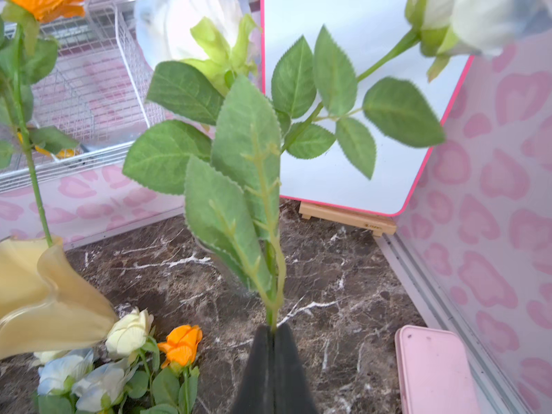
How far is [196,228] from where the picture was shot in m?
0.079

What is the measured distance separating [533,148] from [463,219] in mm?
141

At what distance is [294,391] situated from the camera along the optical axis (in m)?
0.062

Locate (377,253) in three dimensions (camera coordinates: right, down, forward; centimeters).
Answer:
(20.7, 8.8, 48.0)

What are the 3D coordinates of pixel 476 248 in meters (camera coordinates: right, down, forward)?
(0.329, 0.064, 0.391)

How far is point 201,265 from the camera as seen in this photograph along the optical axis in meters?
0.495

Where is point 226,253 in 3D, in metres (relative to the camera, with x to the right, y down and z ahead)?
(-0.018, 0.016, 0.083)

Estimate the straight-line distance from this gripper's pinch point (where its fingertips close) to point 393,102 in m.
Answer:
0.143

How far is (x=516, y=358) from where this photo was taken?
0.374 metres

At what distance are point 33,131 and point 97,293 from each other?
0.790 feet

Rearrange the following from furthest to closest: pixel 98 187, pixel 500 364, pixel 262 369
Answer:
pixel 98 187
pixel 500 364
pixel 262 369

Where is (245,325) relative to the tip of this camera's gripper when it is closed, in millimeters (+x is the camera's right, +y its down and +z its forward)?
(-55, 152, 328)

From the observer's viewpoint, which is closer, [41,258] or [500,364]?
[41,258]

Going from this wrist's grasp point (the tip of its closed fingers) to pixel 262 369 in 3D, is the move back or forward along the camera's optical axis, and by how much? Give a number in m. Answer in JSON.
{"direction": "back", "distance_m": 0.025}

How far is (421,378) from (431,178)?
0.305 meters

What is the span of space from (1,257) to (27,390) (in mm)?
272

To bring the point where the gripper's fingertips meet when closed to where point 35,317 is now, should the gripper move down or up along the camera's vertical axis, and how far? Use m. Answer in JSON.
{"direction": "down", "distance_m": 0.063}

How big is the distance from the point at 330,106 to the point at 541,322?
0.418 meters

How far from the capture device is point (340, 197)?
1.552 feet

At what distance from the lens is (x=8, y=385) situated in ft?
1.309

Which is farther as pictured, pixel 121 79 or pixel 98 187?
pixel 98 187

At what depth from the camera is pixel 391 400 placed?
35.1cm

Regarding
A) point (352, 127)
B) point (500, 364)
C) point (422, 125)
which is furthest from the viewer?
point (500, 364)

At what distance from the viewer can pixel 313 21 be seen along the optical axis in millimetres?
320

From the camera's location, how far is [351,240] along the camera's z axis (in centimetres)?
49.8

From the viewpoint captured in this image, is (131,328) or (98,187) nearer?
(131,328)

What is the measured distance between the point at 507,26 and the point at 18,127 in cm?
38.9
